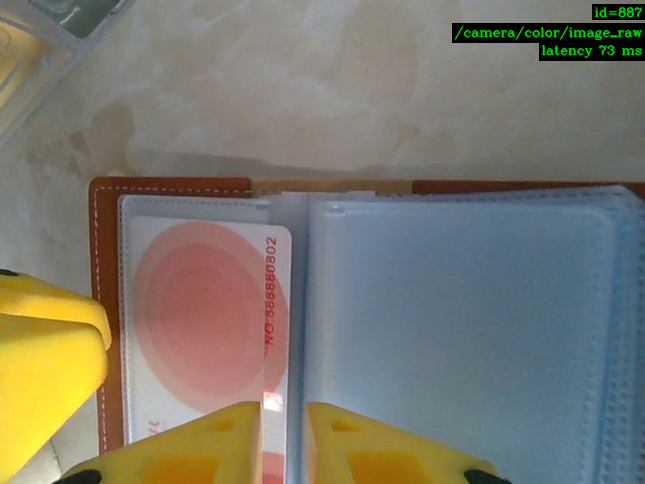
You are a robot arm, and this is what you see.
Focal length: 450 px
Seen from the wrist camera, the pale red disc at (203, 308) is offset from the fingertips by 2.2 centimetres to the left.
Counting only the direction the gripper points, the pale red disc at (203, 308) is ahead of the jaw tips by 3.5 centimetres.
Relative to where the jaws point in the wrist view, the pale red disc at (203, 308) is 0.7 centimetres up.
